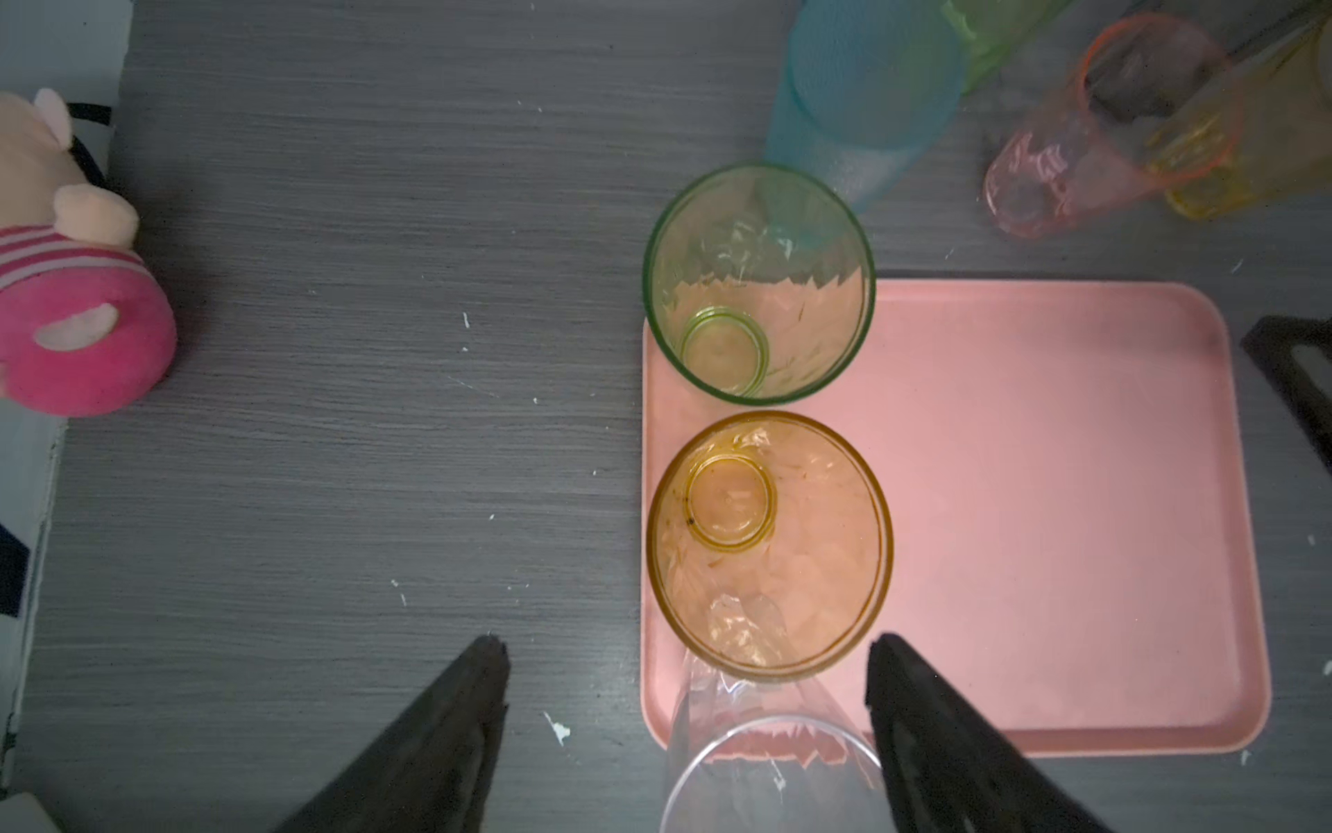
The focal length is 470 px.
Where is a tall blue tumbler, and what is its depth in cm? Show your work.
Position in the image: (867, 131)
Edges: (782, 78), (949, 117)
Size in pixels = √((949 − 782)² + (117 − 78)²) = 171 px
Real size ≈ 7.4 cm
Distance = focal length × real size ÷ size in pixels = 470 × 7.4 ÷ 171 = 20.3 cm
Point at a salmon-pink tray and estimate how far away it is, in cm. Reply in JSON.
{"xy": [1034, 406], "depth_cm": 30.6}
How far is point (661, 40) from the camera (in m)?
0.328
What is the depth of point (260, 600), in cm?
28.4
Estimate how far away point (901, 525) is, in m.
0.296
